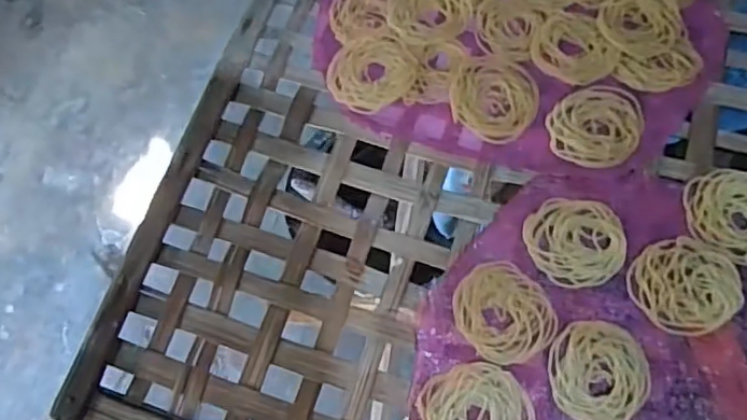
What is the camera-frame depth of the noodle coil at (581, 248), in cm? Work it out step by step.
Opposite edges: (522, 240), (626, 240)
Real span across the line of sight ≈ 7.7 cm
Apparent span = 626 − 522 = 104 px
Focal length ≈ 670 px
Distance from the camera = focal length × real span ÷ apparent span = 670 × 7.7 ÷ 104 = 49.6 cm
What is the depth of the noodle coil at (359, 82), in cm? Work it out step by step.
Opposite edges: (325, 74), (416, 74)
Real span across the line of sight ≈ 7.7 cm
Apparent span = 416 − 325 = 91 px
Distance from the camera = focal length × real span ÷ apparent span = 670 × 7.7 ÷ 91 = 56.7 cm
